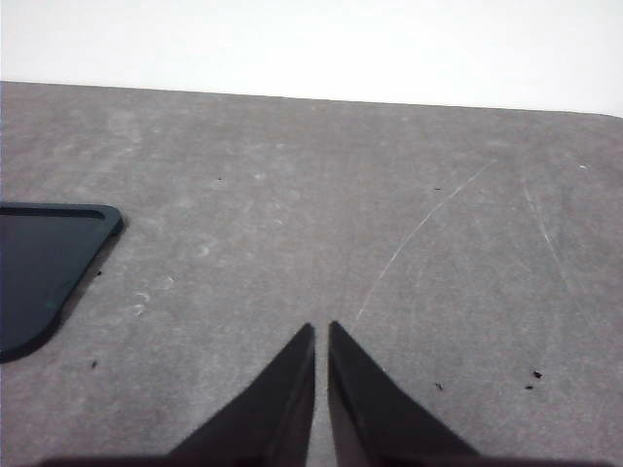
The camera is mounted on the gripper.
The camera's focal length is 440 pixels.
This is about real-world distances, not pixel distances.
(1) what is distance between the point at [154, 198] and the point at [541, 63]
No need to be exact.
Solution: 0.60 metres
(2) Measured from the camera, is the point at [379, 272] farther than the point at [541, 63]? Reply YES or NO.
Solution: NO
(3) How far away does the point at [580, 286] sit from the point where this was shot? No need to be exact.
Solution: 0.34 metres
